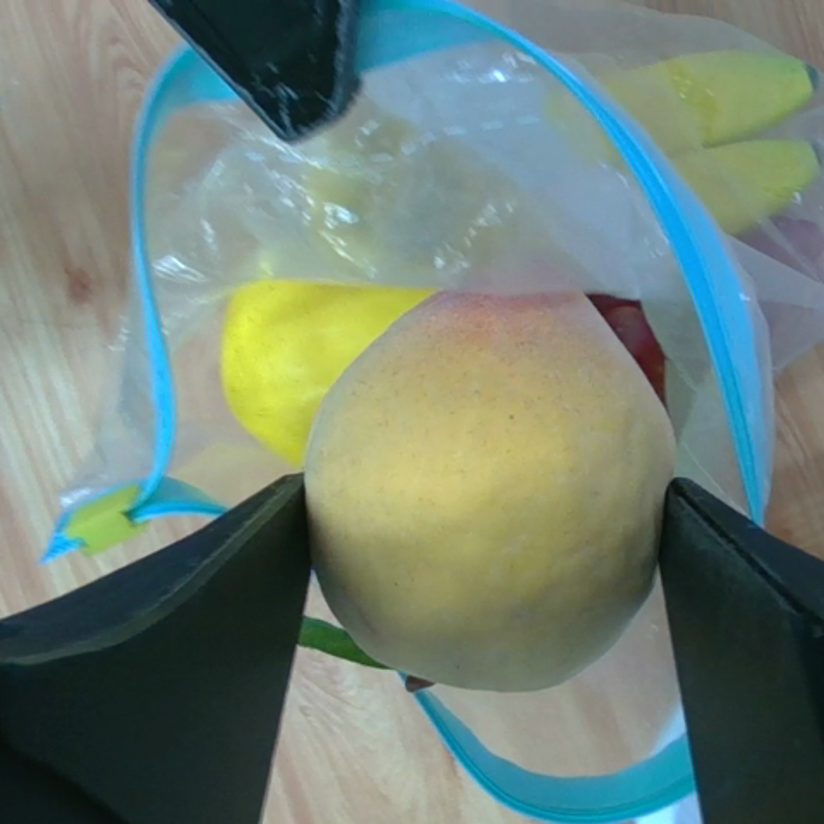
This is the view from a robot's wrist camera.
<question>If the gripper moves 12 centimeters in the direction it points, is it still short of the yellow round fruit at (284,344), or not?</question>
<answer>no</answer>
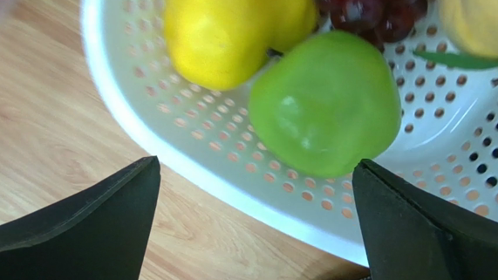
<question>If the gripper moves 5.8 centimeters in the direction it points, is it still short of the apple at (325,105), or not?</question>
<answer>no</answer>
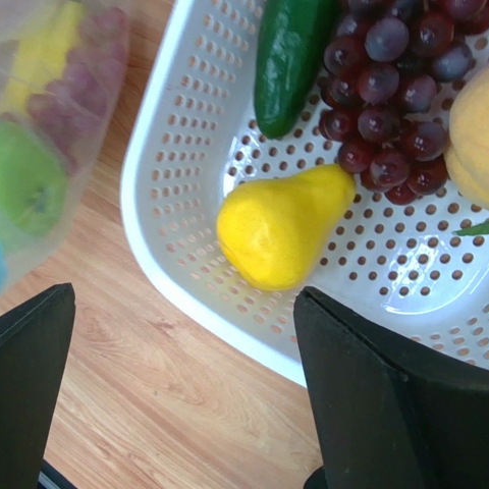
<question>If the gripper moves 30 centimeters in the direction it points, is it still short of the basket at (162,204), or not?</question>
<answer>no</answer>
